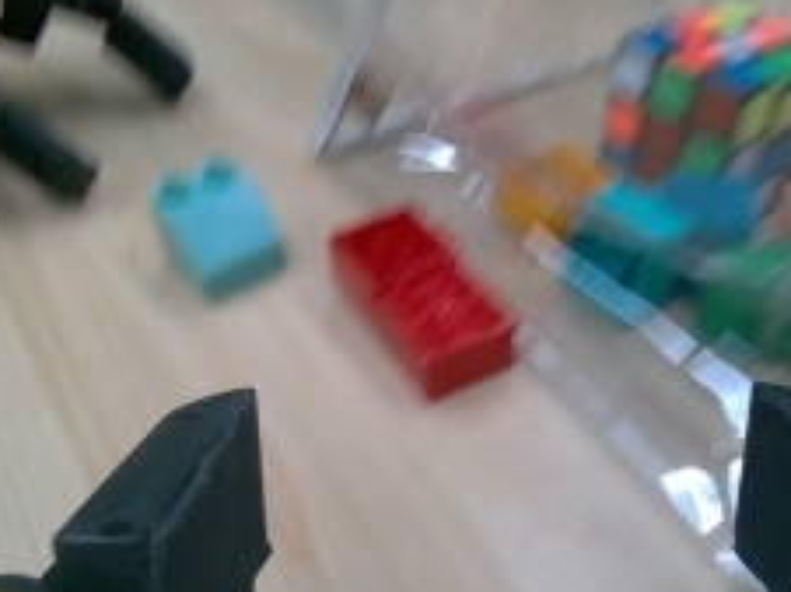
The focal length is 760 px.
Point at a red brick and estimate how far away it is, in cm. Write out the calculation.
Pixel: (421, 296)
Opposite edges: (382, 332), (464, 266)
Size in the image = sqrt((464 - 382)^2 + (332 - 266)^2) = 105 px
Actual size: about 3.2 cm
Distance from the camera = focal length * actual size / size in the image = 760 * 3.2 / 105 = 23.2 cm
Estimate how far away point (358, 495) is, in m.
0.202
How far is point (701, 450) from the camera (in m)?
0.211
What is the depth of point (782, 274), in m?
0.212
